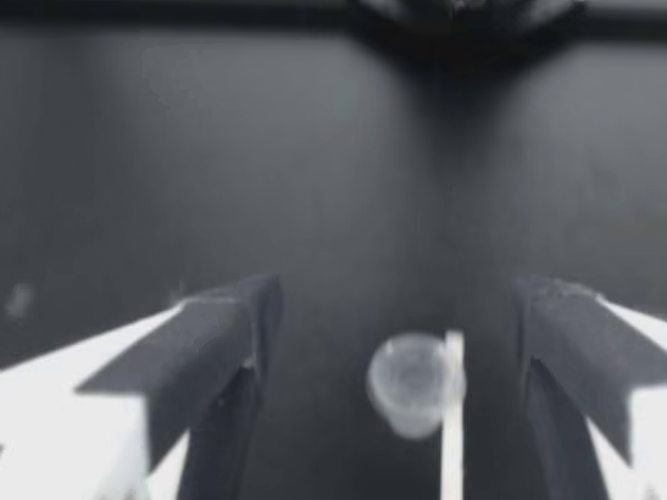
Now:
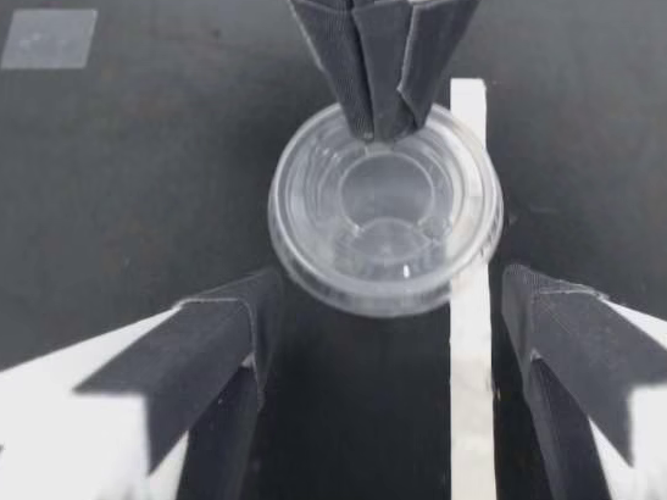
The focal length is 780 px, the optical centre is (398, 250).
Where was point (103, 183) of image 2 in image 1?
[283, 379]
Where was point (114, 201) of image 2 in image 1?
[288, 387]
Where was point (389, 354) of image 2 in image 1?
[414, 458]
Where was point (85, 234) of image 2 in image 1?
[275, 401]
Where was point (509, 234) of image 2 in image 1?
[471, 408]
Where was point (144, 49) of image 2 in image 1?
[302, 320]
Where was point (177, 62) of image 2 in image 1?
[318, 326]
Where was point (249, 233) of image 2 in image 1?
[351, 403]
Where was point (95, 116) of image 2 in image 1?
[280, 349]
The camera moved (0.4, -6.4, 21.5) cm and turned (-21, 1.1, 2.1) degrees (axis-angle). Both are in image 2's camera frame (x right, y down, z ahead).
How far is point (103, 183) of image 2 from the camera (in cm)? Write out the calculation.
Match in image 1: (283, 379)
Lens distortion: small
With the camera's turn undone = (283, 379) rotated by (21, -1.1, -2.1) degrees = (266, 94)
Parallax in x = 266 - 103 = 163 px
Pixels from centre = 266 - 398 = -132 px
Depth = (focal length × move right - pixels from centre × move ahead) / parallax = (780 × 0.4 - (-132) × 21.5) / 163 = (312 - (-2838)) / 163 = 3150 / 163 = 19.3 cm
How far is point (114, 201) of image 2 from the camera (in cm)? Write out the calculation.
Match in image 1: (288, 387)
Lens distortion: small
With the camera's turn undone = (288, 387) rotated by (21, -1.1, -2.1) degrees = (272, 102)
Parallax in x = 272 - 114 = 158 px
Pixels from centre = 272 - 398 = -126 px
Depth = (focal length × move right - pixels from centre × move ahead) / parallax = (780 × 0.4 - (-126) × 21.5) / 158 = (312 - (-2709)) / 158 = 3021 / 158 = 19.1 cm
